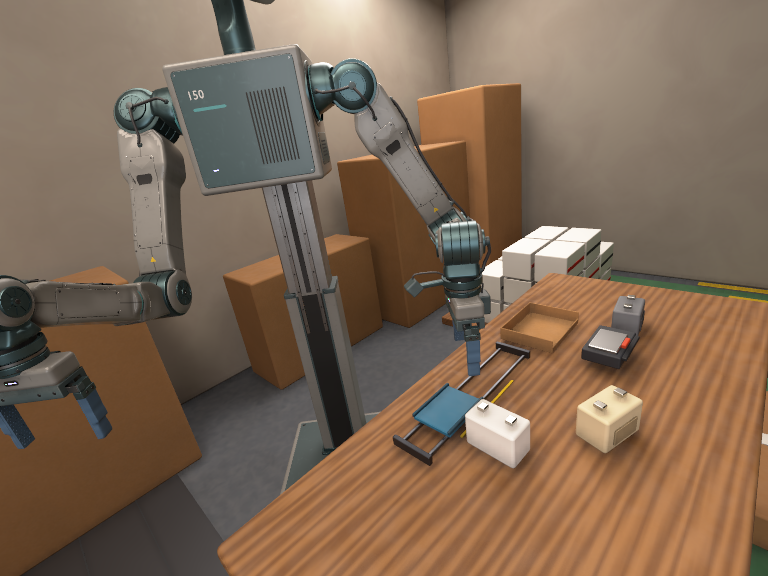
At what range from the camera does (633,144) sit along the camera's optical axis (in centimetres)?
278.5

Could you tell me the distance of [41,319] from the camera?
521 mm

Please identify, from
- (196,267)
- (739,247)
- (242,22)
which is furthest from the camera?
(739,247)

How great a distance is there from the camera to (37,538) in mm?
1443

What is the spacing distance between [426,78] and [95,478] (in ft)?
11.564

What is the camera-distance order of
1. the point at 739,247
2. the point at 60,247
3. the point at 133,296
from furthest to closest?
the point at 739,247, the point at 60,247, the point at 133,296

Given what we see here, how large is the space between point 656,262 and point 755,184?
2.458 feet

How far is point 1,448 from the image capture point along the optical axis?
1.325 m

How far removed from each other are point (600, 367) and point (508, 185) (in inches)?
100.17

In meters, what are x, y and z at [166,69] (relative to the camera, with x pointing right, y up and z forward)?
(-0.447, 0.449, 0.781)

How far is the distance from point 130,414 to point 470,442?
5.042 ft

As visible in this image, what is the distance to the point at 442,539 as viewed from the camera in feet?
1.843

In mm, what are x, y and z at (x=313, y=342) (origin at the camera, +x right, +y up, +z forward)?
(-234, -181, 1260)

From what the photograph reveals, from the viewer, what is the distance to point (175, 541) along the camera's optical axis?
1.469 meters

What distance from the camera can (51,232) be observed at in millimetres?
1733

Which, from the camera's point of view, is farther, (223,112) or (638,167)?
(638,167)

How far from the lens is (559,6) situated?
2.788 meters

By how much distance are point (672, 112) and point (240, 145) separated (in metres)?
2.988

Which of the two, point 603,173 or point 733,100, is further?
point 603,173

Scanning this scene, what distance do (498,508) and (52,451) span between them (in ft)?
5.500

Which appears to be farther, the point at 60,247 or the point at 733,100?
the point at 733,100

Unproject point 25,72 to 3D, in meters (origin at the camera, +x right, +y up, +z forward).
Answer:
(-1.500, 0.902, 1.589)

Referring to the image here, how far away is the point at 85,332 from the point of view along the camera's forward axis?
1.441 meters
